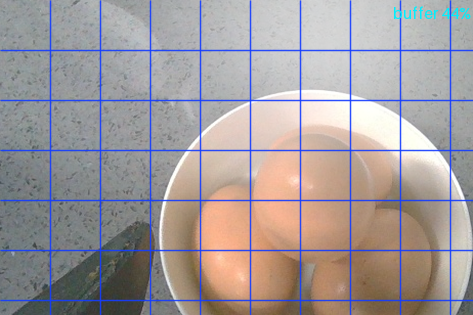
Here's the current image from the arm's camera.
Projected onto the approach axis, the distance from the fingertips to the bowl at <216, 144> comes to three inches.
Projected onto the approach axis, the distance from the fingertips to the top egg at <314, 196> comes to one inch.
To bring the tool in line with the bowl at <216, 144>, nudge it left.
